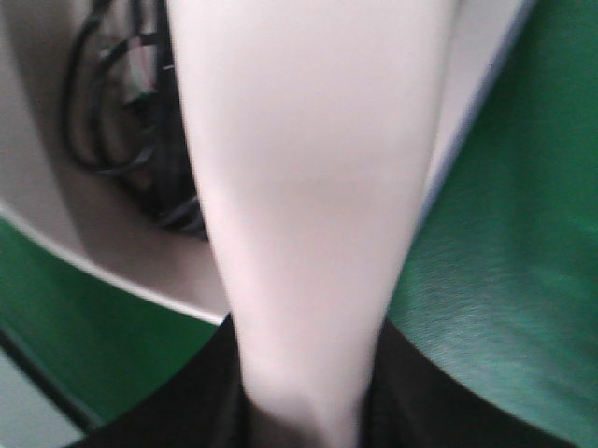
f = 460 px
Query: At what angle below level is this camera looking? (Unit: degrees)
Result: 68°
